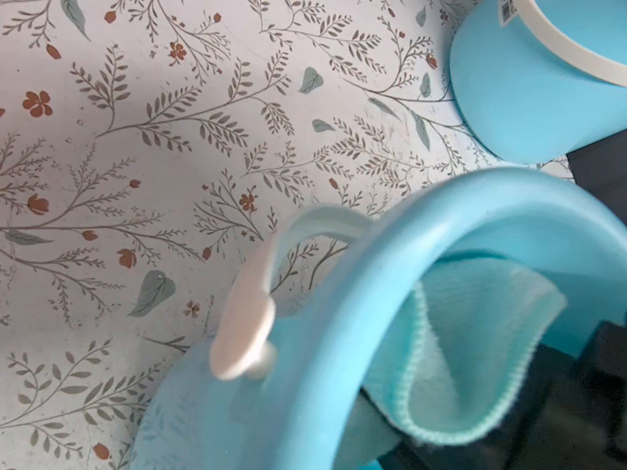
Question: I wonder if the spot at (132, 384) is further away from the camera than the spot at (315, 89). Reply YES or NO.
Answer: NO

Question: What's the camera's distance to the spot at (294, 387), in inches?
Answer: 3 inches

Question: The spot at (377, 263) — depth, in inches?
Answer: 3 inches

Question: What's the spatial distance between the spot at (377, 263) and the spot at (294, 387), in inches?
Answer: 1 inch

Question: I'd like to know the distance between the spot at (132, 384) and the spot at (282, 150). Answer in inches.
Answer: 8 inches

